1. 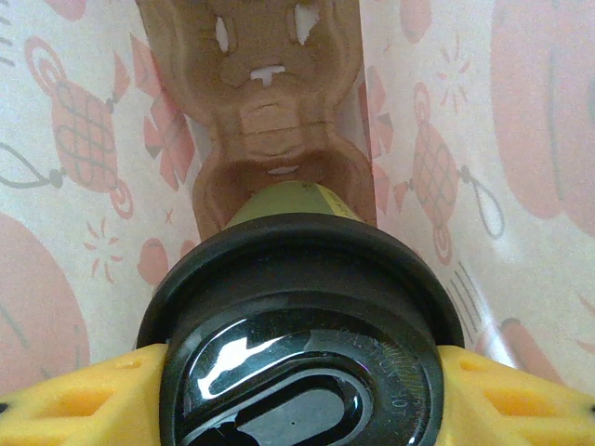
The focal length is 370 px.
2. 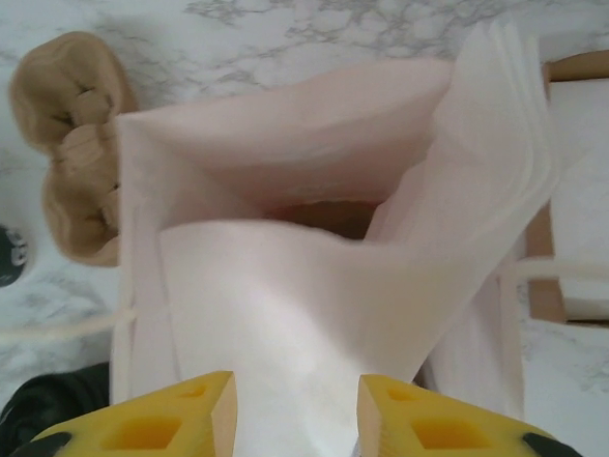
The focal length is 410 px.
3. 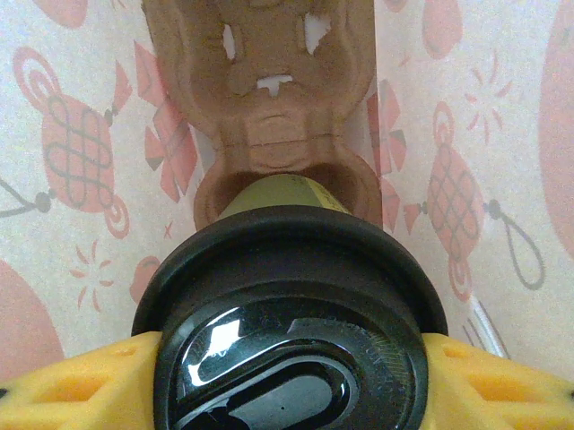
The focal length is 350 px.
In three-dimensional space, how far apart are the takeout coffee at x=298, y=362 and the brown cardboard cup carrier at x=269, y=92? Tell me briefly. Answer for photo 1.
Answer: It comes to 0.171 m.
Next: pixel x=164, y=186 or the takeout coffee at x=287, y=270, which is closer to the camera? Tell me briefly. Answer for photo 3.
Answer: The takeout coffee at x=287, y=270.
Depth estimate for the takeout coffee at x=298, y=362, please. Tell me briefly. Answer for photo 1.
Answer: Its depth is about 0.075 m.
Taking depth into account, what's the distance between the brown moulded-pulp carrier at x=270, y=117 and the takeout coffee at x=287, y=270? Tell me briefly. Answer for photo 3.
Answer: Around 0.130 m.
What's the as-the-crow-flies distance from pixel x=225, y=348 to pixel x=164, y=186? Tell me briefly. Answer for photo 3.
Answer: I'd say 0.113 m.
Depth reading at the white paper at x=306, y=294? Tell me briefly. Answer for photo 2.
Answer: Its depth is about 0.142 m.
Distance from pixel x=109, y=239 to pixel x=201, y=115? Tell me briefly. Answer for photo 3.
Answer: Straight line: 0.088 m.
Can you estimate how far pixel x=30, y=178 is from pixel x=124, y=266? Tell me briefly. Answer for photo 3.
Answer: approx 0.048 m
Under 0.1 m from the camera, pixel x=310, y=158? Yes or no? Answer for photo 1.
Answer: no
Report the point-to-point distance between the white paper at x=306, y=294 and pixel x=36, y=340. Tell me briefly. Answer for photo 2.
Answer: ~0.402 m
